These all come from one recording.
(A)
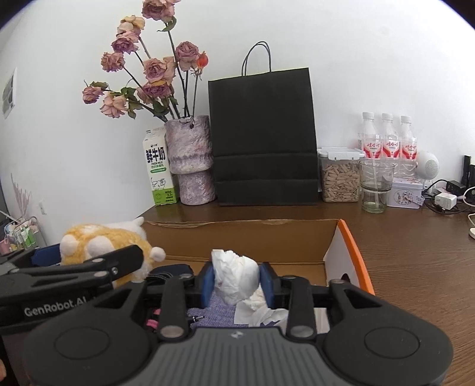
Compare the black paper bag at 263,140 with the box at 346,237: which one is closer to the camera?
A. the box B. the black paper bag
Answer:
A. the box
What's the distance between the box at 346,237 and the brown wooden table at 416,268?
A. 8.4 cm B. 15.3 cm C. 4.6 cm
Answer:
B. 15.3 cm
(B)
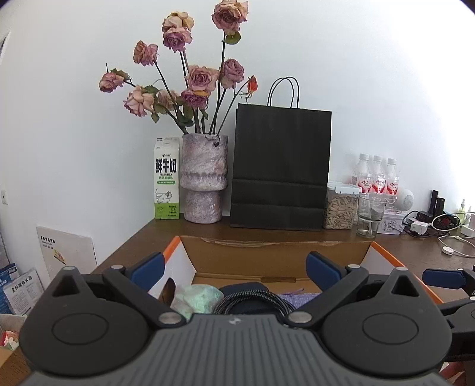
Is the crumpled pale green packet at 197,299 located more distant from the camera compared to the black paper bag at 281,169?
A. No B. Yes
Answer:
A. No
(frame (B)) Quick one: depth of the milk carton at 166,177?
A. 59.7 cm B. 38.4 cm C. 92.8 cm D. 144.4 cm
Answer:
A. 59.7 cm
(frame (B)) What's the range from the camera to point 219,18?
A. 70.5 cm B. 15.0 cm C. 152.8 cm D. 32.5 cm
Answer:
D. 32.5 cm
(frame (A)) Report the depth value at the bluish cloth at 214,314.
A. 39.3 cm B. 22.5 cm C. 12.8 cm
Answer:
B. 22.5 cm
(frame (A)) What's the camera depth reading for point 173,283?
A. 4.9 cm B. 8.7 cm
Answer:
B. 8.7 cm
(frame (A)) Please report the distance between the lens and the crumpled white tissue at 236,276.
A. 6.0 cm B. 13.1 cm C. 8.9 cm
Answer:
B. 13.1 cm
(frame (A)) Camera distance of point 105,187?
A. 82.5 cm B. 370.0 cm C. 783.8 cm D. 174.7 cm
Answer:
A. 82.5 cm
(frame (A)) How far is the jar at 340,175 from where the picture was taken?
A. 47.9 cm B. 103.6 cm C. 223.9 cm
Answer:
A. 47.9 cm
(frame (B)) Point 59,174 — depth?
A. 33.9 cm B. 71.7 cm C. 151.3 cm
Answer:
B. 71.7 cm
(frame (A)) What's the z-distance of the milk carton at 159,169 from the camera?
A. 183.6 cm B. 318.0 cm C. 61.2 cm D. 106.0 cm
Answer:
C. 61.2 cm
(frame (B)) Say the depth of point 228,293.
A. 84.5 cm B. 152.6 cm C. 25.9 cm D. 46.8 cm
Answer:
C. 25.9 cm
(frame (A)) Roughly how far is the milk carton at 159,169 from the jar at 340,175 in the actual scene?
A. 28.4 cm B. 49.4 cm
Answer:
B. 49.4 cm
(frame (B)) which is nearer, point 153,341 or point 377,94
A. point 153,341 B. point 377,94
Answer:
A. point 153,341
